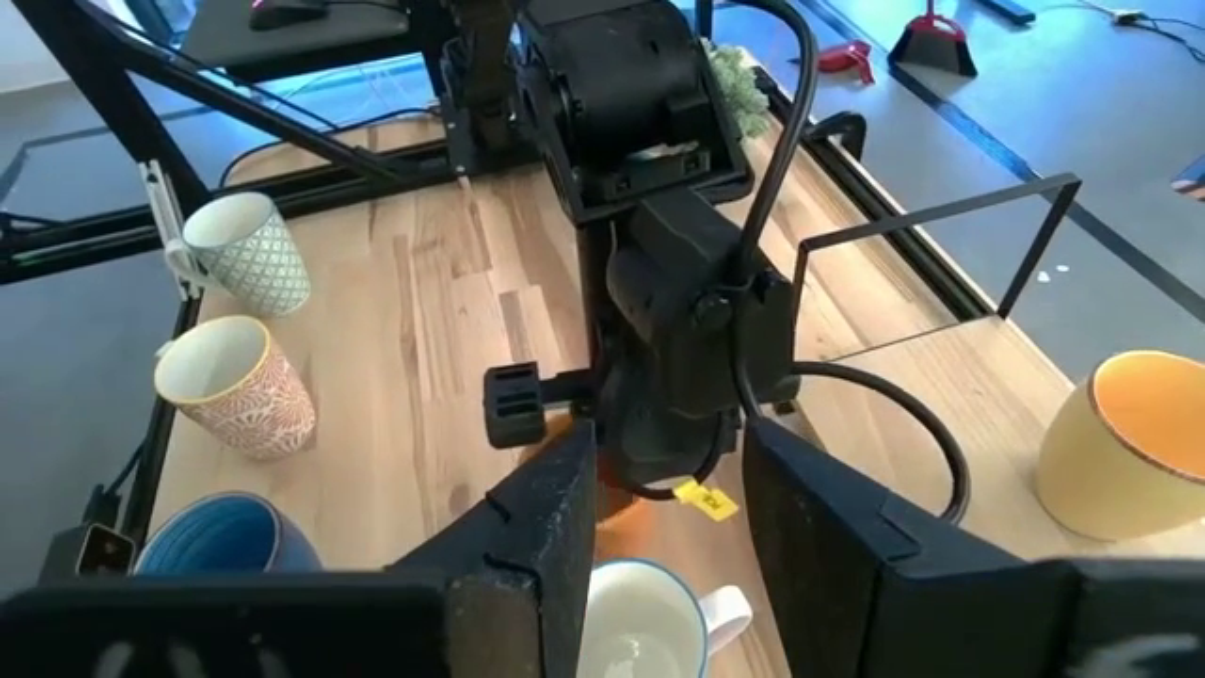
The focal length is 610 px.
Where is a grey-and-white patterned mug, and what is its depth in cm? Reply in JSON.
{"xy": [236, 238], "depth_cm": 58.8}
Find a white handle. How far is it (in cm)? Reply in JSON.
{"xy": [725, 603], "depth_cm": 33.1}
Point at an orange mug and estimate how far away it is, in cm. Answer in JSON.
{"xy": [1123, 445], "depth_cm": 31.6}
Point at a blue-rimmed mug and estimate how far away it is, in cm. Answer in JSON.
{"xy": [654, 631], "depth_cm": 35.6}
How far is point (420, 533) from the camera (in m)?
0.47
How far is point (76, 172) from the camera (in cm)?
241.4
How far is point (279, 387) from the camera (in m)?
0.48
